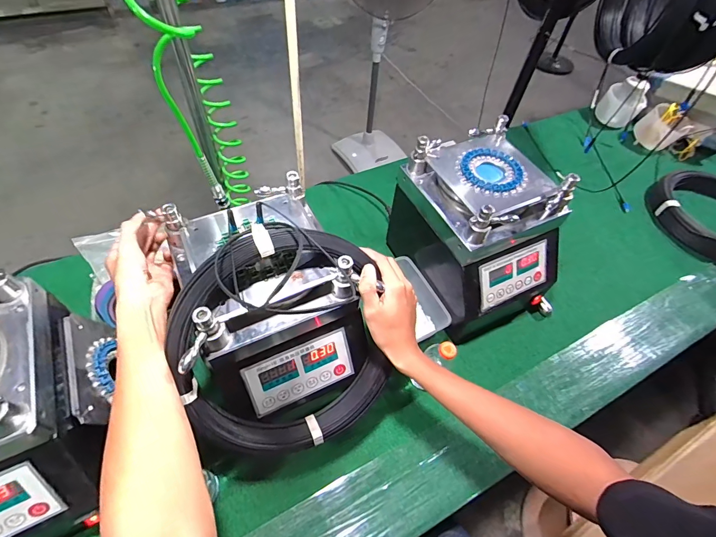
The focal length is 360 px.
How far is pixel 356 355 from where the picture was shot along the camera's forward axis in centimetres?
56.3

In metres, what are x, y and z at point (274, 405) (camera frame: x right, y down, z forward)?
(-0.119, 0.197, 0.522)

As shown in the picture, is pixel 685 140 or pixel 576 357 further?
pixel 685 140

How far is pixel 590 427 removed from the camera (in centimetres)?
139.6

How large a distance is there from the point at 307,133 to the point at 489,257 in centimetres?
175.7

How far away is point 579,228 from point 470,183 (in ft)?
1.541

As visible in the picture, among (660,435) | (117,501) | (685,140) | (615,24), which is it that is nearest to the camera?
(117,501)

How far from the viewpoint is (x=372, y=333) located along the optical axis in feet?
1.542

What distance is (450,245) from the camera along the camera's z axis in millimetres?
611

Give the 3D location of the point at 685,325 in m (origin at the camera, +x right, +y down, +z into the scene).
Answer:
(0.707, 0.122, 0.786)

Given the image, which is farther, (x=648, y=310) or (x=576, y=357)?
(x=648, y=310)

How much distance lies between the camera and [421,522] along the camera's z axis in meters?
0.556

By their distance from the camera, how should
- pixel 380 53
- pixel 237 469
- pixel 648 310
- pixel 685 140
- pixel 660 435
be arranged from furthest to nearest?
pixel 380 53 > pixel 660 435 > pixel 685 140 > pixel 648 310 > pixel 237 469

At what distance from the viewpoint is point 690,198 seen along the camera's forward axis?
1020 mm

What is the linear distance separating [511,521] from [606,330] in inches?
32.55

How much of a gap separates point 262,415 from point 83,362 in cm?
26.3

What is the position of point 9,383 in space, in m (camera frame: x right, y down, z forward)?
(-0.393, 0.129, 0.411)

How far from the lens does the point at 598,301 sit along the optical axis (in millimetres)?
814

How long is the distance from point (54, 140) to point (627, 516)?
2769mm

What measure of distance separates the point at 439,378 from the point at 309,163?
1870mm

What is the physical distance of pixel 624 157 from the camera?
1.131 m

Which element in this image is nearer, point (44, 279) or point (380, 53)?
point (44, 279)

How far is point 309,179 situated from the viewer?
7.008 feet
